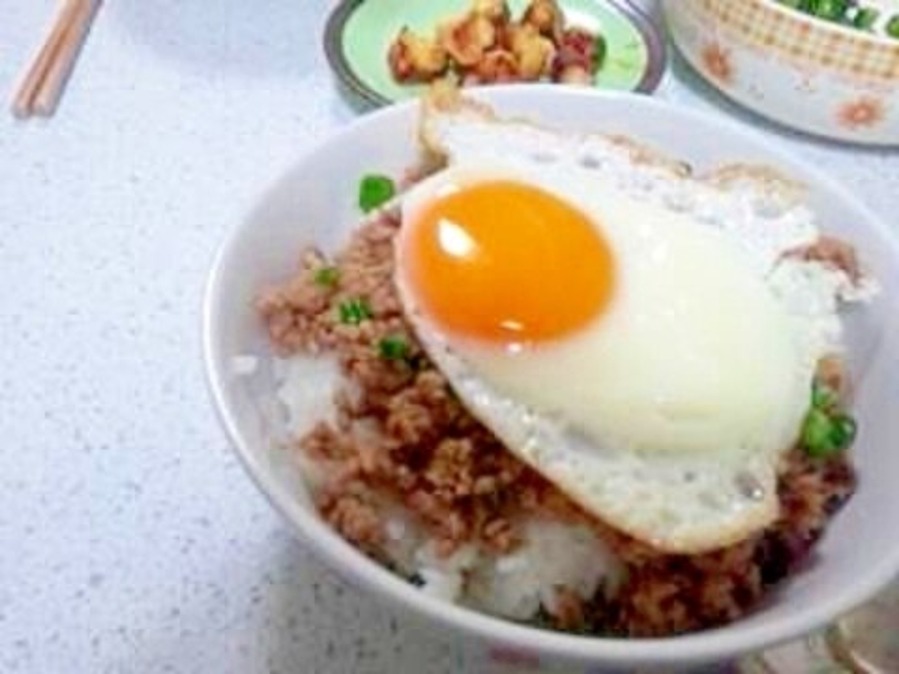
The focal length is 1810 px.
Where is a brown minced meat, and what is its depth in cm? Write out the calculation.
Position in the image: (484, 474)
Endpoints: (259, 306), (759, 598)
Size in the image = sqrt((759 - 259)^2 + (598 - 306)^2) = 579 px
Physical size: about 10.5 cm
Distance = focal length * physical size / size in the image = 1810 * 10.5 / 579 = 32.8 cm
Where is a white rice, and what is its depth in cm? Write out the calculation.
Position in the image: (467, 562)
Endpoints: (272, 371), (590, 596)
Size in the image = sqrt((590 - 272)^2 + (596 - 371)^2) = 390 px
Physical size: about 7.1 cm
Distance = focal length * physical size / size in the image = 1810 * 7.1 / 390 = 33.0 cm
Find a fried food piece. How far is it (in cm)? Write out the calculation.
Position in the image: (416, 58)
Endpoints: (390, 51), (448, 64)
Size in the image = sqrt((448 - 390)^2 + (64 - 51)^2) = 59 px
Physical size: about 1.6 cm
Distance = focal length * physical size / size in the image = 1810 * 1.6 / 59 = 49.1 cm
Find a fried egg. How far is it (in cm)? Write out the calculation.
Position in the image: (617, 322)
Endpoints: (429, 131), (778, 461)
Size in the image = sqrt((778 - 429)^2 + (461 - 131)^2) = 480 px
Physical size: about 8.8 cm
Distance = focal length * physical size / size in the image = 1810 * 8.8 / 480 = 33.2 cm
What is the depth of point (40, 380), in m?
0.402
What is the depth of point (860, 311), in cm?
36.1
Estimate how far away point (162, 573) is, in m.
0.367
